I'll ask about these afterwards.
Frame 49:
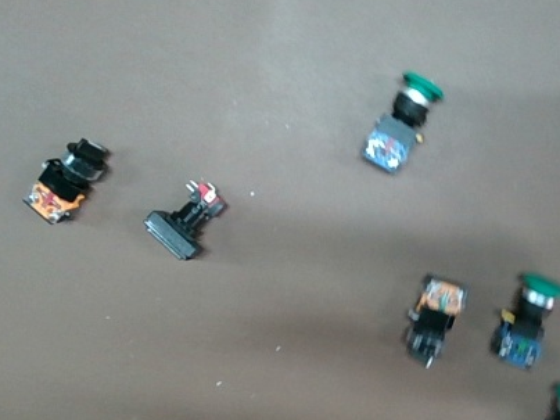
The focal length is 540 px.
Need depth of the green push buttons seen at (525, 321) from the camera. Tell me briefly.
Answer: Approximately 44.9 cm.
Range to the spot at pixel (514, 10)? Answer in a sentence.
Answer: The depth is 44.7 cm.
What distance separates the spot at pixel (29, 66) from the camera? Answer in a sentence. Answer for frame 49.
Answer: It's 50.2 cm away.
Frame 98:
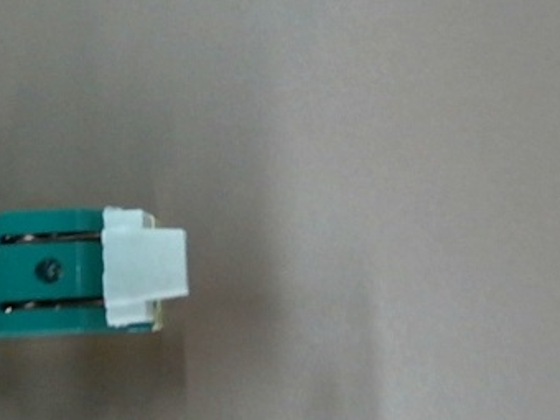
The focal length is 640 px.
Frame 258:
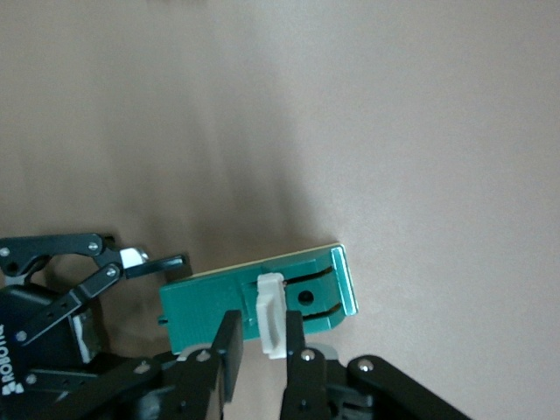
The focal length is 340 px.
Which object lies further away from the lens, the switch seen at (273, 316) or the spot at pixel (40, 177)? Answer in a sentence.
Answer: It's the spot at pixel (40, 177).
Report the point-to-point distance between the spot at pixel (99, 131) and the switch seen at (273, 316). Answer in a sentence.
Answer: That's roughly 19.0 cm.
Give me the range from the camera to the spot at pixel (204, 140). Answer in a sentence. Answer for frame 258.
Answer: I'd say 24.1 cm.
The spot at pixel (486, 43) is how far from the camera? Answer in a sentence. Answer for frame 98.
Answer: Its depth is about 28.0 cm.
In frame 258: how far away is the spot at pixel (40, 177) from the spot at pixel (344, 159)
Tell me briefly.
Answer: About 22.2 cm apart.
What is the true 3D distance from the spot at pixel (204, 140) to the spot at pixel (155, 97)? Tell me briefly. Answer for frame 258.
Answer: Roughly 4.8 cm.
